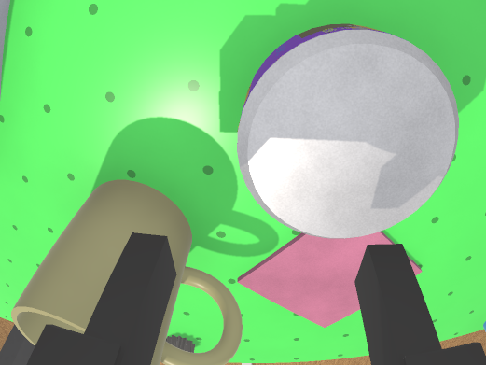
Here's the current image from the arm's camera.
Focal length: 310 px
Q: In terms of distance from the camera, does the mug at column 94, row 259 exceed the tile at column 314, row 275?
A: No.
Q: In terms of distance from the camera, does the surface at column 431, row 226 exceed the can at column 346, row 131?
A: Yes.
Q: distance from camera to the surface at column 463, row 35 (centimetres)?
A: ~9.9 cm.
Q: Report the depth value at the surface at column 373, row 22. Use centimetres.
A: ~10.4 cm.
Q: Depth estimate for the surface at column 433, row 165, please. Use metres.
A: ~0.098 m.
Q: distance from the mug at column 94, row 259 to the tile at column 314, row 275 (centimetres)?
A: ~12.8 cm.
